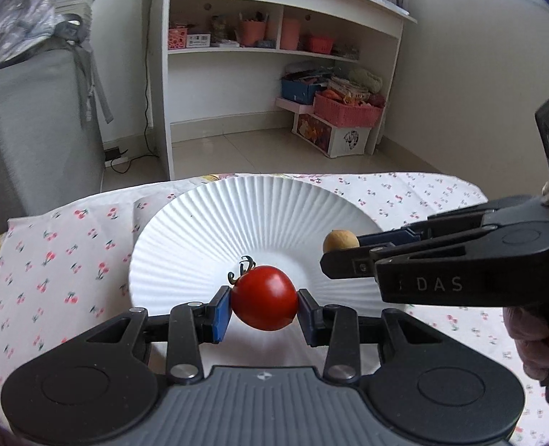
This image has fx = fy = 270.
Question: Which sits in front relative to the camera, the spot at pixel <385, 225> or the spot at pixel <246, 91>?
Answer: the spot at pixel <385, 225>

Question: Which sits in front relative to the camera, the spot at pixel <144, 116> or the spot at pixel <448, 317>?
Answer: the spot at pixel <448, 317>

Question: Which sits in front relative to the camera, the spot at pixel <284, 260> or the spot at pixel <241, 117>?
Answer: the spot at pixel <284, 260>

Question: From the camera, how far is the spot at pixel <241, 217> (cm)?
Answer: around 25.5 centimeters

